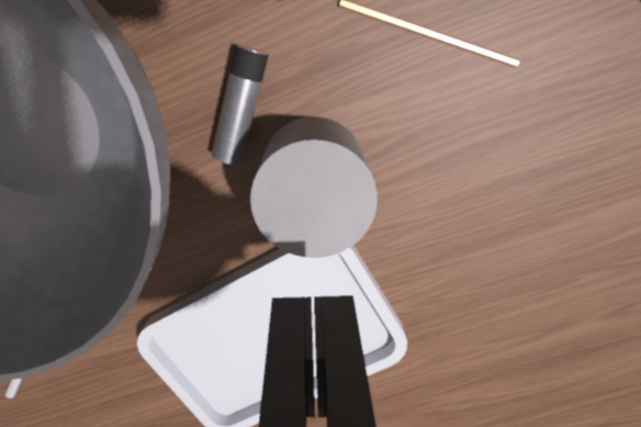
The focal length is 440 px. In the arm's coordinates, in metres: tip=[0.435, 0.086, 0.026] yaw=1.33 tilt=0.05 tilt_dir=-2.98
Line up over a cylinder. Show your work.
Cylinder: pixel (314, 189)
Where the gripper would land: (313, 221)
Gap right in the picture: about 0.001 m
Gap up in the picture: about 0.034 m
Picture right, in the arm's axes = (cos(yaw), sin(yaw)) = (cos(1.33), sin(1.33)) = (0.238, 0.971)
Picture up, in the arm's axes = (-sin(yaw), cos(yaw)) = (-0.971, 0.238)
Move = gap right * picture right + gap up * picture up = 0.001 * (0.238, 0.971) + 0.034 * (-0.971, 0.238) = (-0.033, 0.009) m
Target = tip + move = (0.435, 0.086) + (-0.033, 0.009) = (0.402, 0.095) m
Distance to move = sqrt((-0.033)^2 + 0.009^2) = 0.034 m
Lined up to begin with (within 0.02 m)? 0.034 >= 0.02, so no
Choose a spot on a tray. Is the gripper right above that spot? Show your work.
Tray: pixel (234, 327)
Where the gripper would land: (313, 221)
Gap right in the picture: about -0.045 m
Gap up in the picture: about -0.063 m
Picture right, in the arm's axes = (cos(yaw), sin(yaw)) = (cos(1.33), sin(1.33)) = (0.238, 0.971)
Picture up, in the arm's axes = (-sin(yaw), cos(yaw)) = (-0.971, 0.238)
Move = gap right * picture right + gap up * picture up = -0.045 * (0.238, 0.971) + (-0.063) * (-0.971, 0.238) = (0.050, -0.059) m
Target = tip + move = (0.435, 0.086) + (0.050, -0.059) = (0.485, 0.027) m
Distance to move = sqrt(0.050^2 + (-0.059)^2) = 0.077 m
Lined up (within 0.02 m)? 0.077 >= 0.02, so no
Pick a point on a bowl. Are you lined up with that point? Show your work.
Bowl: pixel (43, 167)
Where the gripper would land: (313, 221)
Gap right in the picture: about -0.130 m
Gap up in the picture: about 0.033 m
Picture right, in the arm's axes = (cos(yaw), sin(yaw)) = (cos(1.33), sin(1.33)) = (0.238, 0.971)
Picture up, in the arm's axes = (-sin(yaw), cos(yaw)) = (-0.971, 0.238)
Move = gap right * picture right + gap up * picture up = -0.130 * (0.238, 0.971) + 0.033 * (-0.971, 0.238) = (-0.063, -0.118) m
Target = tip + move = (0.435, 0.086) + (-0.063, -0.118) = (0.372, -0.032) m
Distance to move = sqrt((-0.063)^2 + (-0.118)^2) = 0.134 m
Lined up (within 0.02 m)? 0.134 >= 0.02, so no
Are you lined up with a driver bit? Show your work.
Driver bit: pixel (428, 32)
Where the gripper would land: (313, 221)
Gap right in the picture: about 0.051 m
Gap up in the picture: about 0.088 m
Picture right, in the arm's axes = (cos(yaw), sin(yaw)) = (cos(1.33), sin(1.33)) = (0.238, 0.971)
Picture up, in the arm's axes = (-sin(yaw), cos(yaw)) = (-0.971, 0.238)
Move = gap right * picture right + gap up * picture up = 0.051 * (0.238, 0.971) + 0.088 * (-0.971, 0.238) = (-0.073, 0.070) m
Target = tip + move = (0.435, 0.086) + (-0.073, 0.070) = (0.362, 0.156) m
Distance to move = sqrt((-0.073)^2 + 0.070^2) = 0.101 m
Lined up (within 0.02 m)? 0.101 >= 0.02, so no
